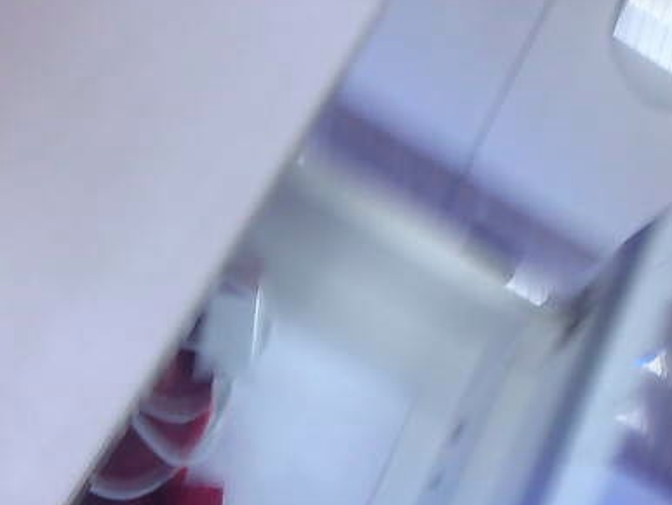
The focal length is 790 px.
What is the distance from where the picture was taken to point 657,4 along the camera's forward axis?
1.182 m

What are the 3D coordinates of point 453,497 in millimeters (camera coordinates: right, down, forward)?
(65, 135, 426)

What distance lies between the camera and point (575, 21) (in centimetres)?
112.7

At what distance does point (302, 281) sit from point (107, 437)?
229 millimetres

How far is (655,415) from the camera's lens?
0.991m

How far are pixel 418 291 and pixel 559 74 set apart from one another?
703 millimetres

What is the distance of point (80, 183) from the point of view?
31.4 cm

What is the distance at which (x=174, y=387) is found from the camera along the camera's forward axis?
441 millimetres

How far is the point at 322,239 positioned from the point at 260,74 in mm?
160

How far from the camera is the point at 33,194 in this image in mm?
308

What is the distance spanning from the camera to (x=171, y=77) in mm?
338

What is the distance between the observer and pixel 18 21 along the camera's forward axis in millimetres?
330

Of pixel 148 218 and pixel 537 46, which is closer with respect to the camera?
pixel 148 218

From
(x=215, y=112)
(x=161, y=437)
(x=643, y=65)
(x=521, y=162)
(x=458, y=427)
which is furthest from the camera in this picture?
(x=643, y=65)

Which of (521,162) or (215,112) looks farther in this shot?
(521,162)

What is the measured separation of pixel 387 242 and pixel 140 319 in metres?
0.191

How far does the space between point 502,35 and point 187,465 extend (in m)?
0.833

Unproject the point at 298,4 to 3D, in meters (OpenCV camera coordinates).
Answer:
(-0.017, -0.111, 0.365)

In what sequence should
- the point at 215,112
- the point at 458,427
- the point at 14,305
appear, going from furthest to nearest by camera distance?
the point at 458,427, the point at 215,112, the point at 14,305

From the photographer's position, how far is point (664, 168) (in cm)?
108.5

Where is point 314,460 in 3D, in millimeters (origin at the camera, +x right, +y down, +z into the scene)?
(-13, 123, 460)

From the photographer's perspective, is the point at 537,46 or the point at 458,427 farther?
the point at 537,46

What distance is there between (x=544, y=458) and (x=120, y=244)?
21.6cm
